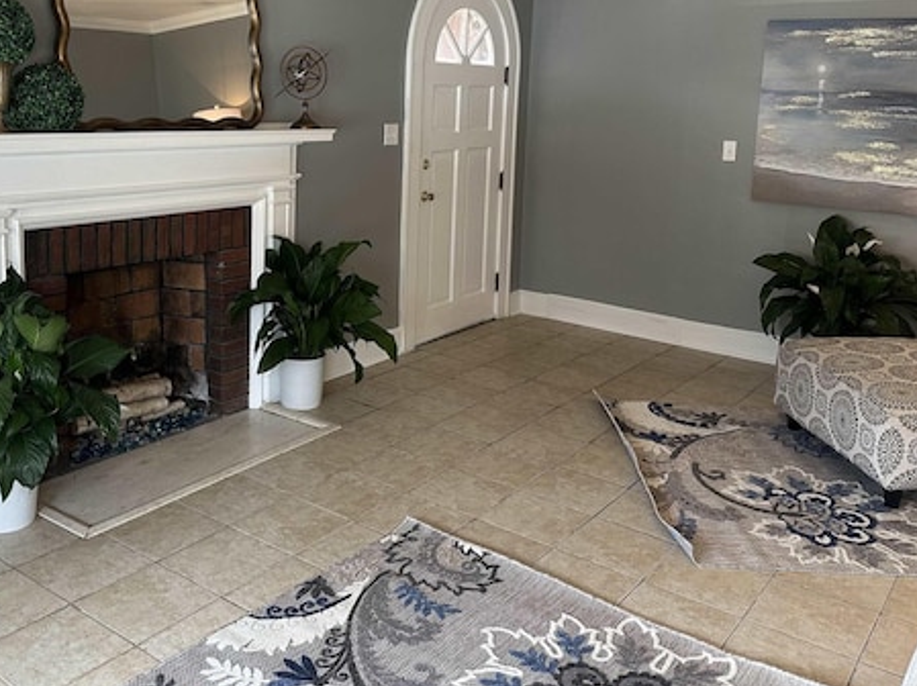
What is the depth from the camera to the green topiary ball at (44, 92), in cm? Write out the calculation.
Opposite edges: (8, 97), (85, 97)
Real span across the line of sight: about 25.2 cm
Span in pixels = 85 - 8 = 77 px
Focal length: about 890 px
Depth = focal length * real span / span in pixels = 890 * 25.2 / 77 = 291.3 cm
